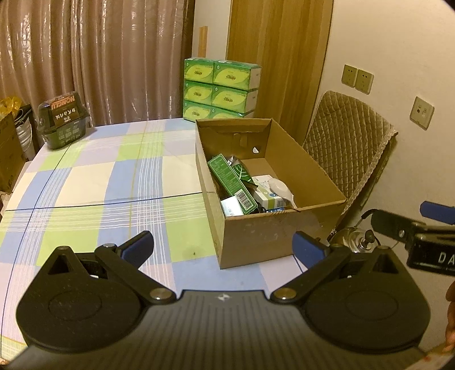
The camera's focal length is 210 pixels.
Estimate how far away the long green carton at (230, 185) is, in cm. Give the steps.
Physical span ≈ 3.1 cm
Edges: (225, 190), (240, 179)
Apparent span = √((240 − 225)² + (190 − 179)²) = 19 px
Distance = focal length × physical span ÷ apparent span = 210 × 3.1 ÷ 19 = 34.3 cm
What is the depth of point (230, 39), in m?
0.669
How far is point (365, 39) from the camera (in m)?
0.564
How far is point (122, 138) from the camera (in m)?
0.652
